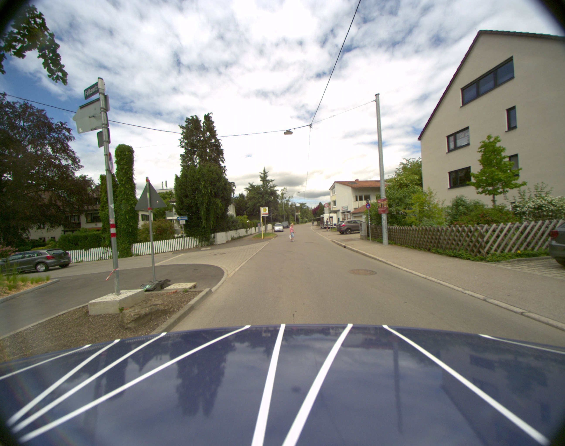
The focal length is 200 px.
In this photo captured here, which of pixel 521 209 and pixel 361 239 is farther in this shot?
pixel 361 239

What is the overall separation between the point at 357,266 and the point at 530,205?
620 centimetres

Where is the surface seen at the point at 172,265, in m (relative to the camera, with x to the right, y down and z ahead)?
(-6.07, 2.21, 10.80)

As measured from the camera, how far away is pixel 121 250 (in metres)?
16.0

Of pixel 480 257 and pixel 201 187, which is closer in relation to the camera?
pixel 480 257

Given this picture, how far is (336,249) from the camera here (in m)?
13.2

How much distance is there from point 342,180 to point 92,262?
38.3m

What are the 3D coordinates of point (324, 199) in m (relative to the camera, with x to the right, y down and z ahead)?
(5.92, -3.75, 29.08)

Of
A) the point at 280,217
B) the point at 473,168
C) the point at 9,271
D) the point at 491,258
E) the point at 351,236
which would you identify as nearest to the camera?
the point at 491,258

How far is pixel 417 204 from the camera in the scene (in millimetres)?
9774

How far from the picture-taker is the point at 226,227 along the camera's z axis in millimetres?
20676

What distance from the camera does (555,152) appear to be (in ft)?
32.8

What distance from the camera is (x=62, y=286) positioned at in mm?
7787

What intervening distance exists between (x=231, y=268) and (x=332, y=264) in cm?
418

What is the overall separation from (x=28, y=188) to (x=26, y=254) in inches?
815

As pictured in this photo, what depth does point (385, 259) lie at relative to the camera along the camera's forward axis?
8476 millimetres

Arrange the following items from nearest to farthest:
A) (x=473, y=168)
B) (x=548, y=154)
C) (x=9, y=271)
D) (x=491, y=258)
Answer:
(x=491, y=258) → (x=9, y=271) → (x=548, y=154) → (x=473, y=168)

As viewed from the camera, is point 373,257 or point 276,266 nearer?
point 276,266

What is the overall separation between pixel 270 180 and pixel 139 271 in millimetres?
17688

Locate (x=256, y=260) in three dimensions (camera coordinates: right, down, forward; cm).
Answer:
(-133, 173, 980)

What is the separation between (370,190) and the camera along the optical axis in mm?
38022

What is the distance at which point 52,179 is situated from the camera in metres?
25.6

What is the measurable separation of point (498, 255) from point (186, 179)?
741 inches
